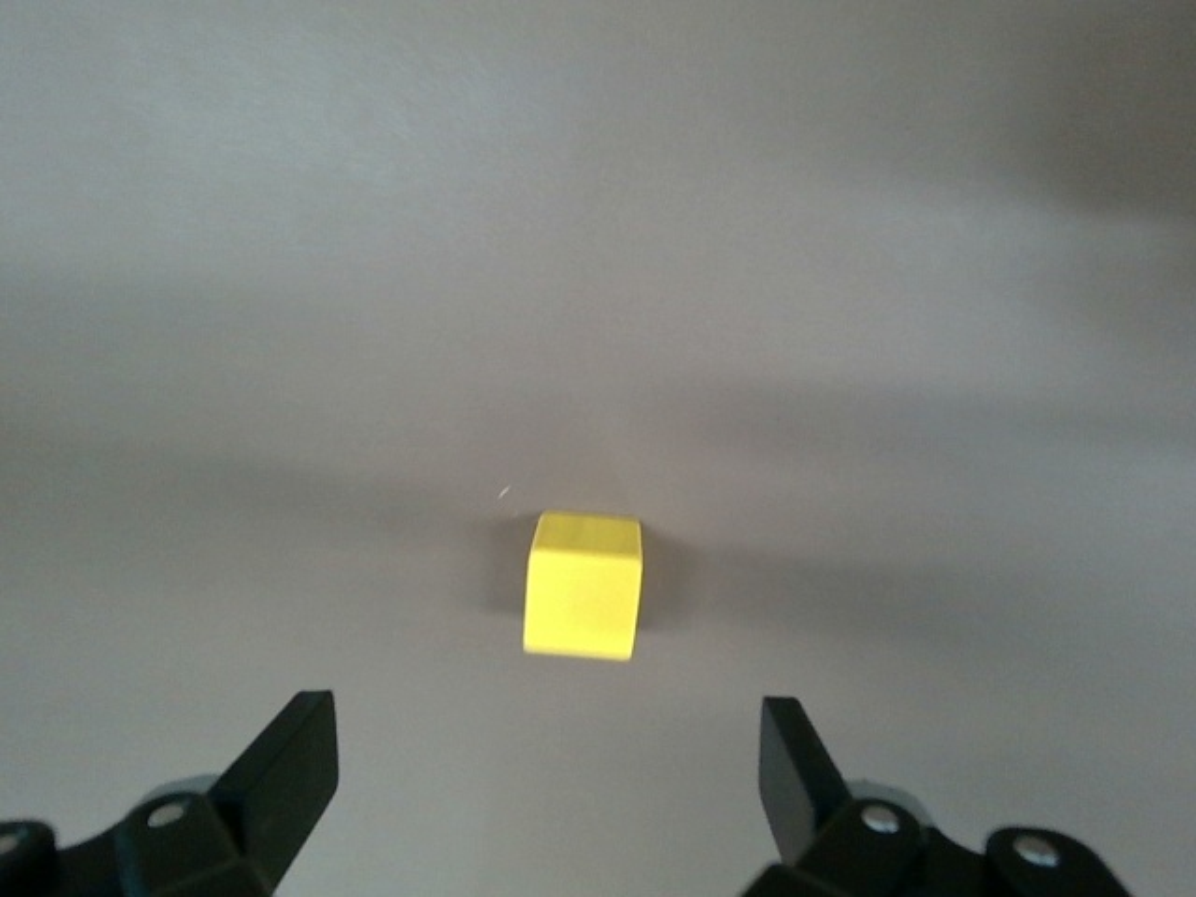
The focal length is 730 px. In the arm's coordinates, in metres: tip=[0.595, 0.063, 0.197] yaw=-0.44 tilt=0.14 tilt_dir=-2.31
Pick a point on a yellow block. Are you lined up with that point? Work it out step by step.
Yellow block: at (587, 559)
Going straight down, the gripper lands at: (592, 476)
Error right in the picture ≈ 0.000 m
Error up in the picture ≈ -0.023 m
Picture right, in the arm's axes = (cos(yaw), sin(yaw)) = (cos(-0.44), sin(-0.44)) = (0.905, -0.426)
Picture up, in the arm's axes = (-sin(yaw), cos(yaw)) = (0.426, 0.905)
Move = error right × picture right + error up × picture up = 0.000 × (0.905, -0.426) + (-0.023) × (0.426, 0.905) = (-0.010, -0.021) m
New position = tip + move = (0.595, 0.063) + (-0.010, -0.021) = (0.585, 0.042) m
Length of the move = √((-0.010)² + (-0.021)²) = 0.023 m
Lined up (within 0.02 m)? 0.023 ≥ 0.02, so no
